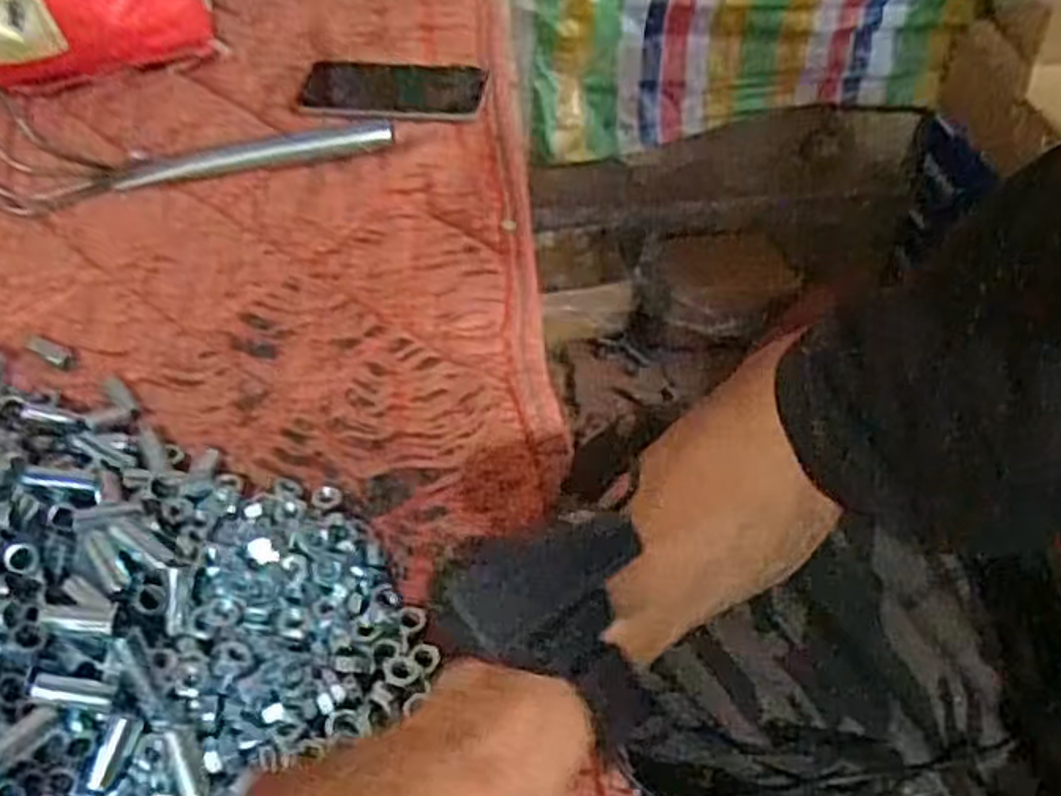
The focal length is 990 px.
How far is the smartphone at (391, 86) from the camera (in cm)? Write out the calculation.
Edges: (298, 88), (486, 94)
Physical size across the line of sight ≈ 15.6 cm
Size in pixels = sqrt((486 - 298)^2 + (94 - 88)^2) = 188 px
Distance = focal length * physical size / size in pixels = 990 * 15.6 / 188 = 82.1 cm
